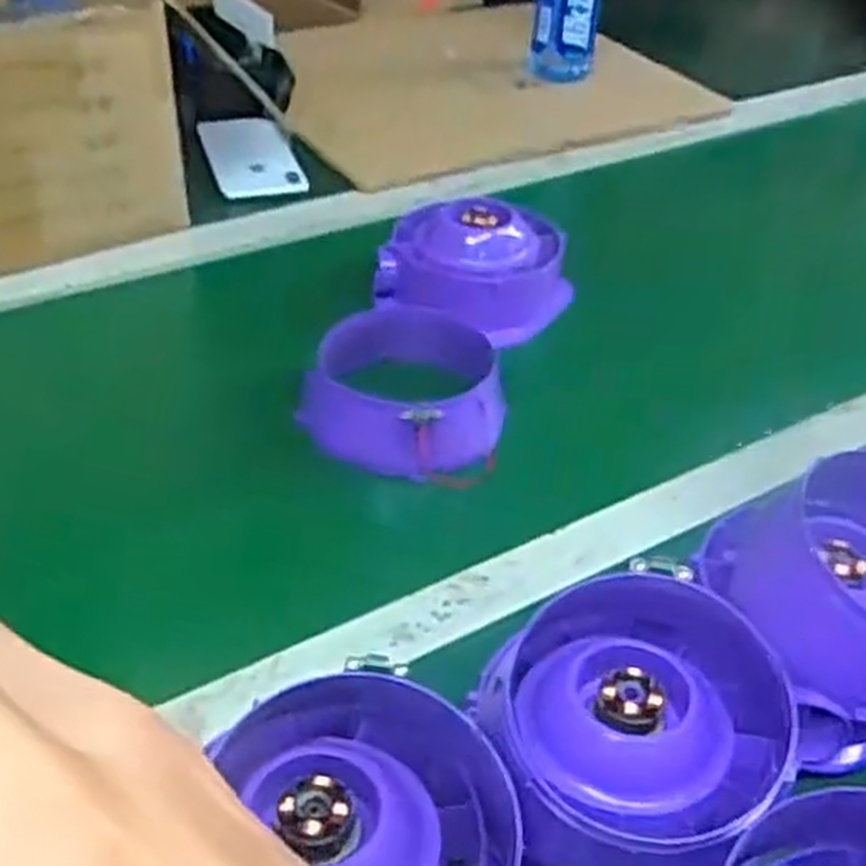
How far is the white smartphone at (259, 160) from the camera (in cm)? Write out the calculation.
Opposite edges: (196, 125), (308, 192)
Physical size parallel to the image plane ≈ 11.7 cm
Size in the image = √((308 − 196)² + (192 − 125)²) = 131 px
Focal length ≈ 1020 px
Depth = focal length × physical size ÷ size in the image = 1020 × 11.7 ÷ 131 = 91.1 cm
